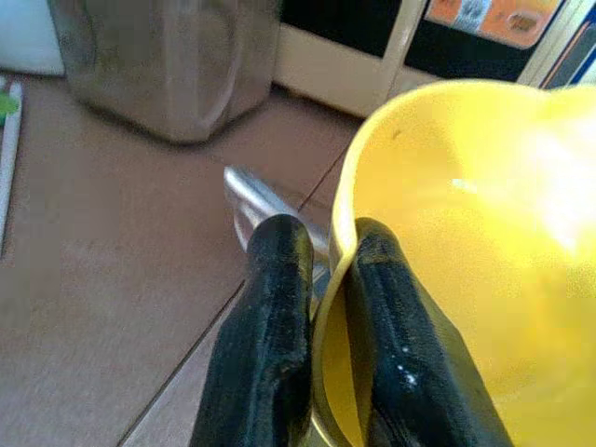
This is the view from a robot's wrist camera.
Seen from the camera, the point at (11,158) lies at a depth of twenty-one centimetres.
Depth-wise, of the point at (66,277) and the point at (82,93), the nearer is the point at (66,277).
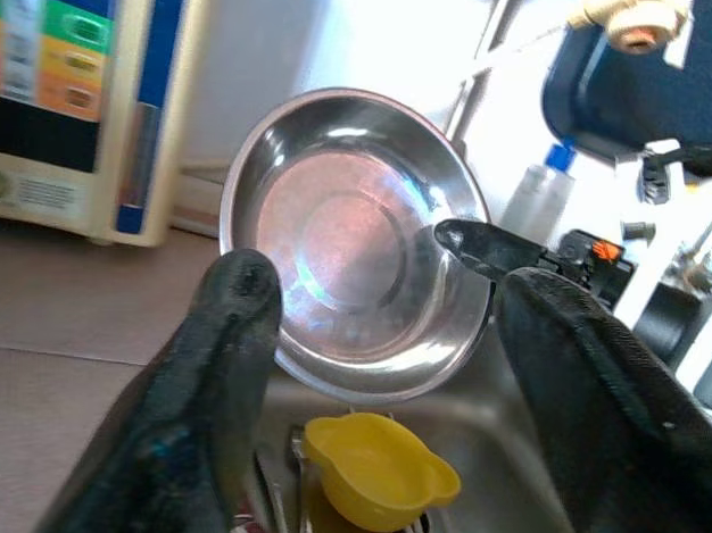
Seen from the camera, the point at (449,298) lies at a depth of twenty-six centimetres.
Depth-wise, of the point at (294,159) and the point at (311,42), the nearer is the point at (294,159).
